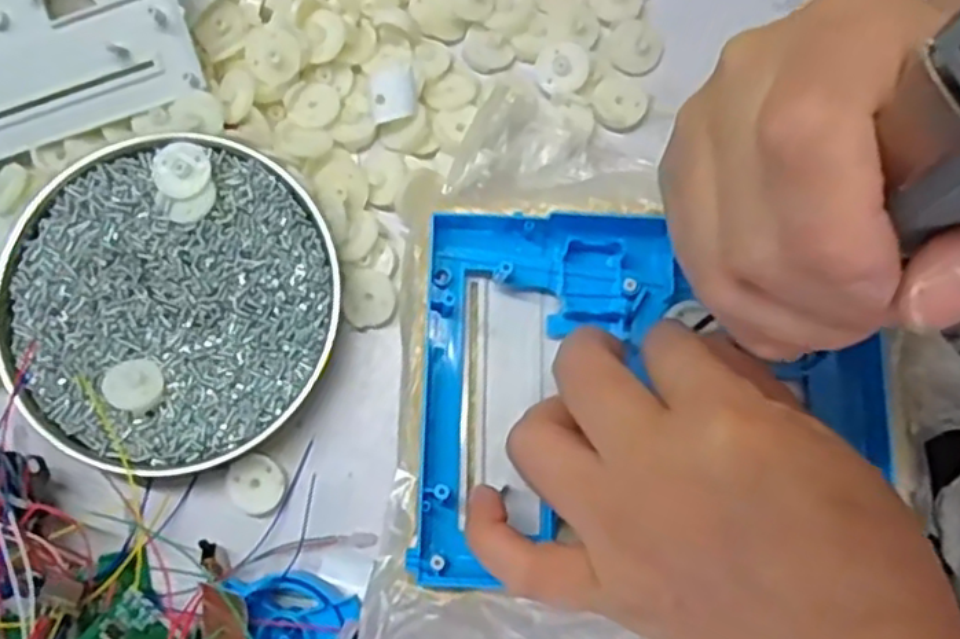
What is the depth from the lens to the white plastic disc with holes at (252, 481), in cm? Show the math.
Edges: (256, 453), (256, 517)
Real size across the view: about 2.5 cm
Size in the image = 517 - 453 = 64 px
Focal length: about 820 px
Depth = focal length * real size / size in the image = 820 * 2.5 / 64 = 32.0 cm
